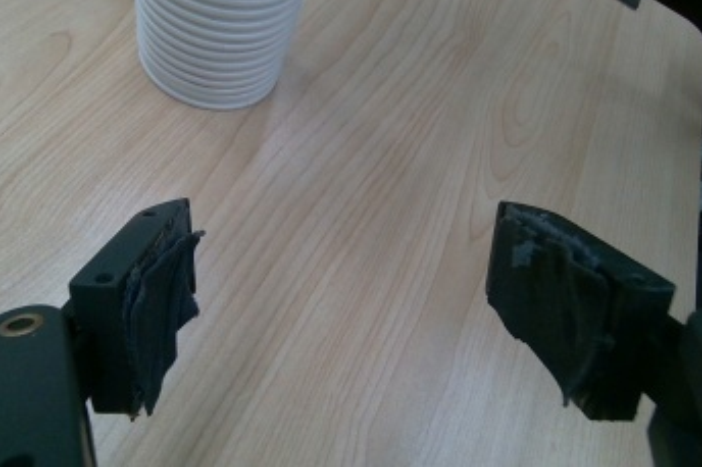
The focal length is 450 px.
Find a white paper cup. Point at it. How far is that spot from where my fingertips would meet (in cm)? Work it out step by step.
Where the fingertips would meet: at (337, 229), depth ≈ 11.2 cm
White paper cup: at (215, 25), depth ≈ 17.4 cm
Forward = object depth − fingertip depth = 17.4 − 11.2 = 6.2 cm
Right of the fingertips ≈ -4.2 cm
Down from the fingertips ≈ -8.0 cm
Total distance = √(forward² + right² + down²) = √(6.2² + (-4.2)² + (-8.0)²) = 11.0 cm
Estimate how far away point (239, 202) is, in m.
0.197
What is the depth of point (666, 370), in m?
0.067
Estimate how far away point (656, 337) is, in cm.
7.0
